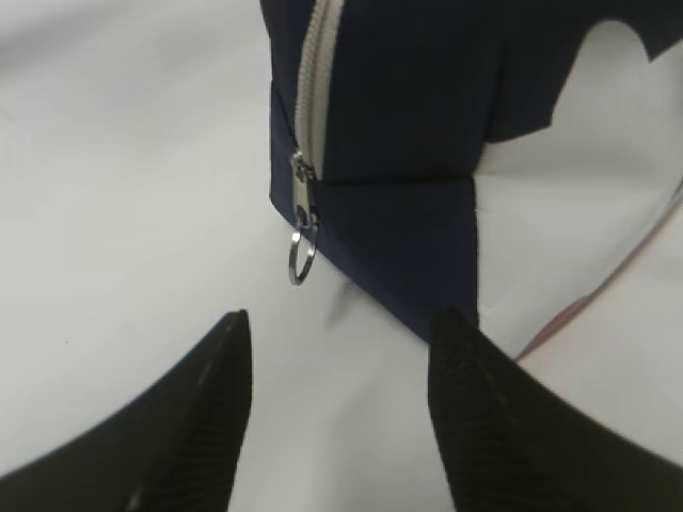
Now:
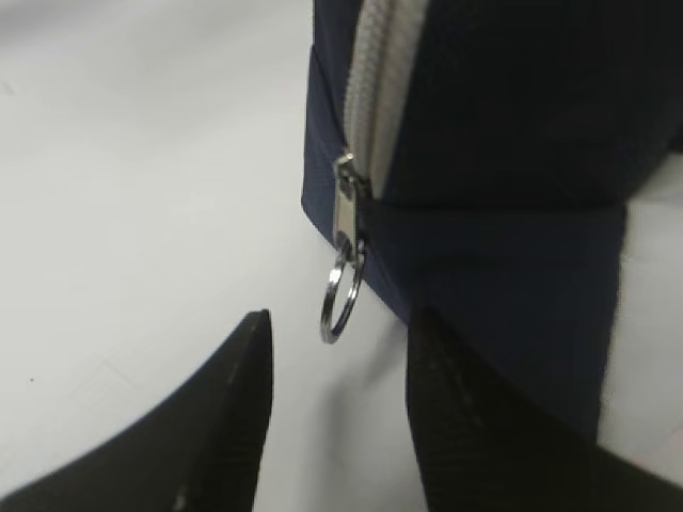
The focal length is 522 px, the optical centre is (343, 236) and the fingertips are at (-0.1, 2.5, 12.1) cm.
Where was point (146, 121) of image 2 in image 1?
[137, 131]
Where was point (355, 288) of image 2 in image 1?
[313, 250]
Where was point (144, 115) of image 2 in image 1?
[135, 127]
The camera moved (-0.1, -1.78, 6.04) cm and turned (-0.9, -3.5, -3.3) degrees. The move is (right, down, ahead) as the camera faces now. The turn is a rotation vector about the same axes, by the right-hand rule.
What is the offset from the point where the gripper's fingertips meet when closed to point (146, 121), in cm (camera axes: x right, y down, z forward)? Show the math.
In image 1: (137, 131)
Lens distortion: small
With the camera's turn undone = (137, 131) rotated by (0.9, 3.5, 3.3) degrees = (179, 114)
Parallax in x = 179 − 146 = 33 px
Pixels from centre = 179 − 343 = -164 px
Depth = (focal length × move right − pixels from centre × move ahead) / parallax = (522 × (-0.1) − (-164) × 6.04) / 33 = (-52.2 − (-990.56)) / 33 = 938.36 / 33 = 28.4 cm
Right of the camera = (x − centre x) × depth / focal length = (146 − 343) × 28.4 / 522 = -10.7 cm
Down from the camera = (y − centre y) × depth / focal length = (121 − 236) × 28.4 / 522 = -6.3 cm
From the fingertips = (right, down, depth) − fingertips = (-10.7, -6.3, 28.4) − (-0.1, 2.5, 12.1) = (-10.6, -8.8, 16.3) cm
Between the fingers? no
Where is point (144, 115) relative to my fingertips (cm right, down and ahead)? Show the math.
In image 1: (135, 127)
Lens distortion: small
With the camera's turn undone = (135, 127) rotated by (0.9, 3.5, 3.3) degrees = (177, 110)
Parallax in x = 177 − 144 = 33 px
Pixels from centre = 177 − 343 = -166 px
Depth = (focal length × move right − pixels from centre × move ahead) / parallax = (522 × (-0.1) − (-166) × 6.04) / 33 = (-52.2 − (-1002.64)) / 33 = 950.44 / 33 = 28.8 cm
Right of the camera = (x − centre x) × depth / focal length = (144 − 343) × 28.8 / 522 = -11.0 cm
Down from the camera = (y − centre y) × depth / focal length = (115 − 236) × 28.8 / 522 = -6.7 cm
From the fingertips = (right, down, depth) − fingertips = (-11.0, -6.7, 28.8) − (-0.1, 2.5, 12.1) = (-10.9, -9.2, 16.7) cm
Between the fingers? no
